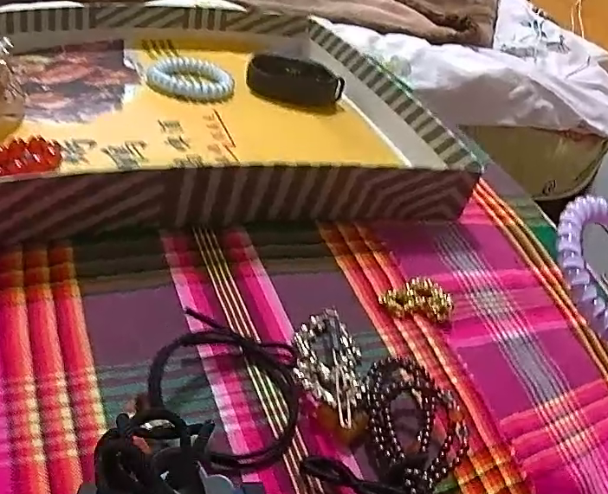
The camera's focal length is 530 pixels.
Operator: Please compare the striped tray at (x=146, y=214) and the surface at (x=448, y=262) and say which is nearer to the camera.
Robot: the striped tray at (x=146, y=214)
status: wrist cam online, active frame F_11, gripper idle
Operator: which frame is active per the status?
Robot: F_11
Operator: What's the straight distance from the surface at (x=501, y=403) over to the striped tray at (x=146, y=214), in centimetres?
Robot: 16.7 cm
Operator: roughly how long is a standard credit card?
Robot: A standard credit card is about 8.6 cm long.
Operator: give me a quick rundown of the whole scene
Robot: A tabletop under a bright pink, purple and orange cloth has beaded jewellery and black cords lying on it. Behind them is a shallow box with a yellow interior holding a few bands and some red beads. White and brown fabric is bunched up at the back.
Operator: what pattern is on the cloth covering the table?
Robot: multicoloured plaid
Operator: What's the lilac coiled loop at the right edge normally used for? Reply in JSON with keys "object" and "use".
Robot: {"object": "spiral hair tie", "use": "tying back hair"}
Operator: Guess how far the surface at (x=483, y=371) is from the lens. Report lengths in centimetres.
Robot: 21.7 cm
